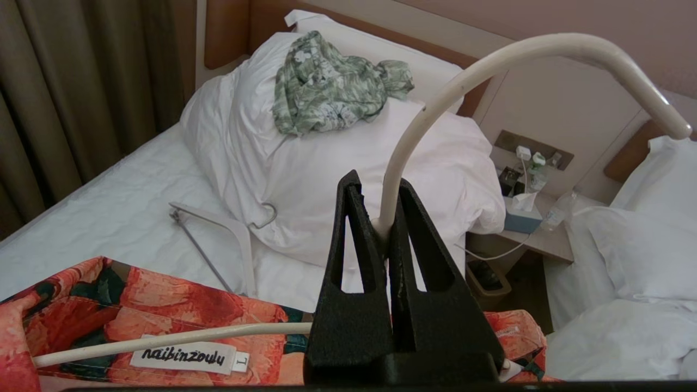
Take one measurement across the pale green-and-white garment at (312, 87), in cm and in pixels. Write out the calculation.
Physical size ≈ 30.6 cm
Edges: (276, 74), (379, 111)
Size in the image = √((379 − 276)² + (111 − 74)²) = 109 px
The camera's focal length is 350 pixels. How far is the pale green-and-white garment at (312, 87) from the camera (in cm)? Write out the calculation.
Distance from the camera = focal length × physical size ÷ size in the image = 350 × 30.6 ÷ 109 = 98.3 cm
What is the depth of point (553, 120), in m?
1.557
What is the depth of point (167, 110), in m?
1.963
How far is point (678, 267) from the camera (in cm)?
115.1
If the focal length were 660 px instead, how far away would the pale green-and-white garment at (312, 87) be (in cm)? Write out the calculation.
Distance from the camera = focal length × physical size ÷ size in the image = 660 × 30.6 ÷ 109 = 185.3 cm
